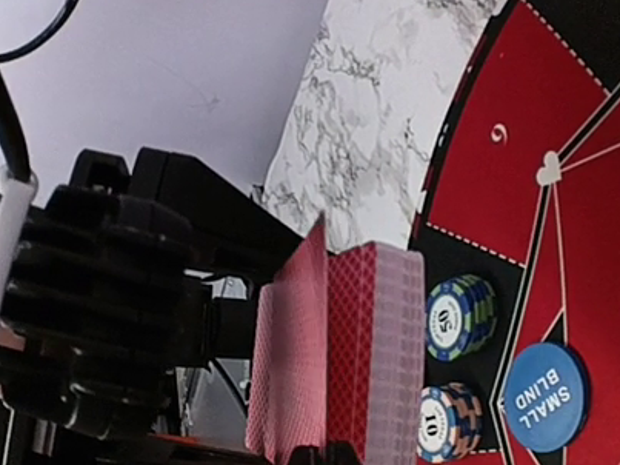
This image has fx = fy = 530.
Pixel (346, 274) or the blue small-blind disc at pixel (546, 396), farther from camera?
The blue small-blind disc at pixel (546, 396)
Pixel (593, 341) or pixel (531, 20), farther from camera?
Pixel (531, 20)
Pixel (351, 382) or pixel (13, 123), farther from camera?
Pixel (351, 382)
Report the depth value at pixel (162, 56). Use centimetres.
56.2 cm
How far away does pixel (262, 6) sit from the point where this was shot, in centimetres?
55.0 cm
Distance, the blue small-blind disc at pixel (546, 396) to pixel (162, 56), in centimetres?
52.1 cm
